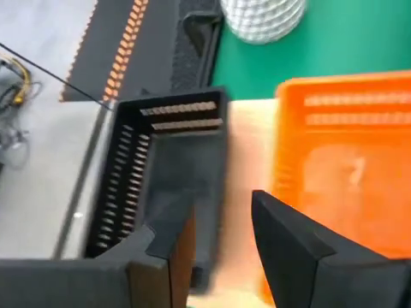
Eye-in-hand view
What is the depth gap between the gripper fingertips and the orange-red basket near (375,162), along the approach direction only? 10.3 centimetres
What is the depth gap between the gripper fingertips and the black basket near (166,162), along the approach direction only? 17.2 centimetres
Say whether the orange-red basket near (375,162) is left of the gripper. no
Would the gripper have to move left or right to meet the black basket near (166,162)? left
